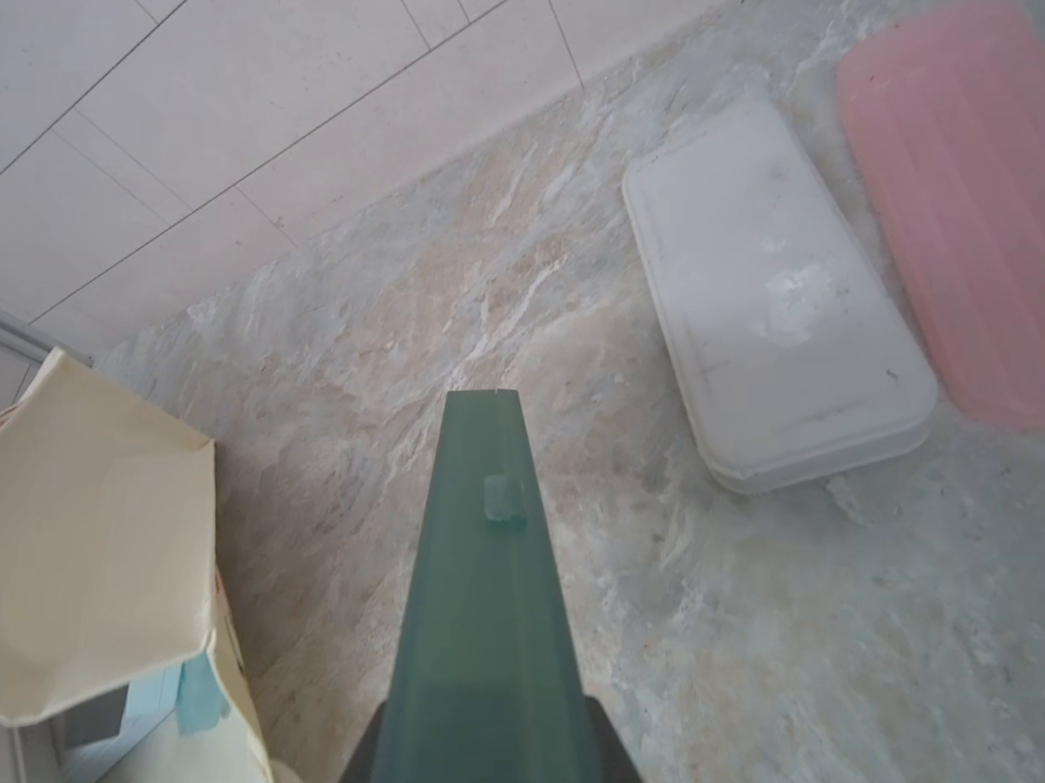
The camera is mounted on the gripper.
how far between the white case @ (772,294) and the pink case @ (1028,224)
roughly 105 mm
From end to end, how long is the white case @ (772,294)?
roughly 198 mm
From where this photo was taken, how far away is the pink case @ (1028,224)?
roughly 240 mm
